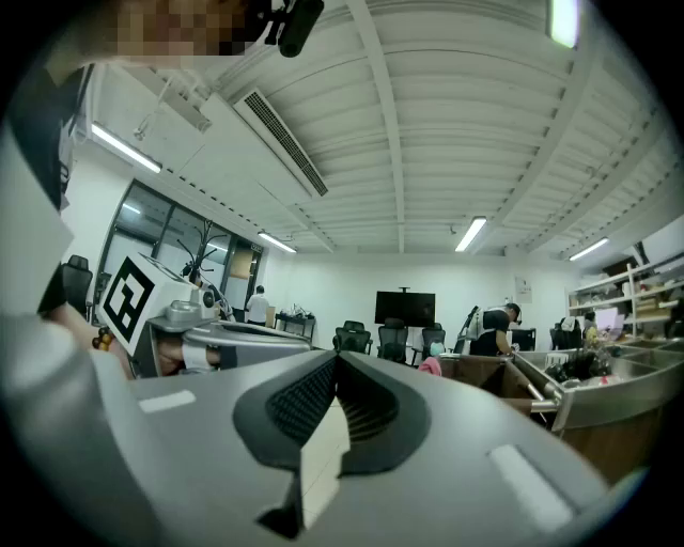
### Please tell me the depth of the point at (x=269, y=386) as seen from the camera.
0.06 meters, roughly.

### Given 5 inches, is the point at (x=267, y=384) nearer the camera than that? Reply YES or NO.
YES.

